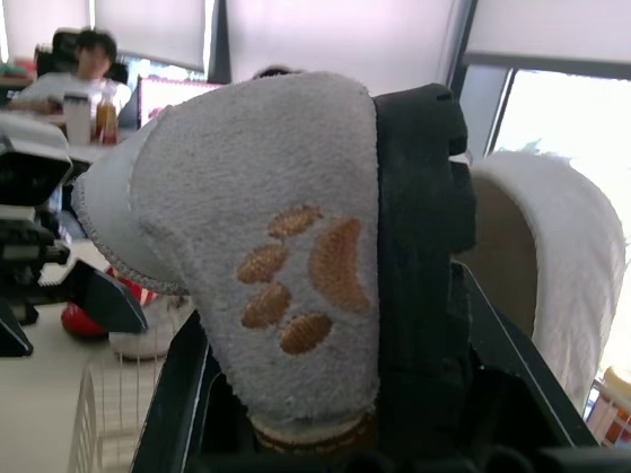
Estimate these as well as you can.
(1) How far from the camera would you say pixel x=59, y=254 is (centimetres)? Use a full sentence.
Solution: The camera depth at pixel x=59, y=254 is 25.1 centimeters.
(2) Pixel x=599, y=201 is how far from the camera (centimetres)? Use a full sentence.
Solution: From the viewpoint of this photo, pixel x=599, y=201 is 17.1 centimeters away.
(3) What distance is pixel x=320, y=106 from the camera at (centimetres)? Use a full sentence.
Solution: In camera coordinates, pixel x=320, y=106 has a depth of 6.4 centimeters.
(4) How far from the camera would you say pixel x=473, y=10 is (centimetres)? Use a full sentence.
Solution: Pixel x=473, y=10 has a depth from the camera of 107.4 centimeters.
(5) Find the distance between pixel x=59, y=254 and pixel x=320, y=106. Give it in centimetres. Use a full sentence.
Solution: Pixel x=59, y=254 and pixel x=320, y=106 sit about 24.2 centimeters from each other.
(6) Give me the range from the camera to pixel x=446, y=187. Give it in centimetres. Use a full sentence.
Solution: The depth of pixel x=446, y=187 is 6.2 centimeters.
(7) Which has more distance from the camera: pixel x=316, y=155 or pixel x=551, y=189? Use a full sentence.
Solution: For pixel x=551, y=189 versus pixel x=316, y=155, the deeper object is pixel x=551, y=189.
